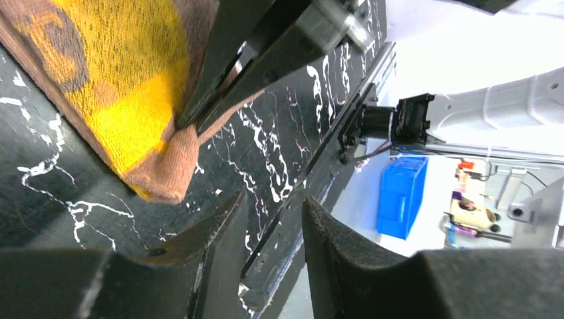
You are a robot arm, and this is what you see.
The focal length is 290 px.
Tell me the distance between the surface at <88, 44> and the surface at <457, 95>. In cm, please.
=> 45.8
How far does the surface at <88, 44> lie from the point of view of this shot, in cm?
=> 14.2
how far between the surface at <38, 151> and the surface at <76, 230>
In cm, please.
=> 4.9
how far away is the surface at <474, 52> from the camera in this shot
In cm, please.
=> 63.3
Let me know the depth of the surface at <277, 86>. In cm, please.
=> 31.6
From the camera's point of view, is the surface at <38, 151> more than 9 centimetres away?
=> Yes.
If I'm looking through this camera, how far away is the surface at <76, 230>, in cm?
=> 16.3
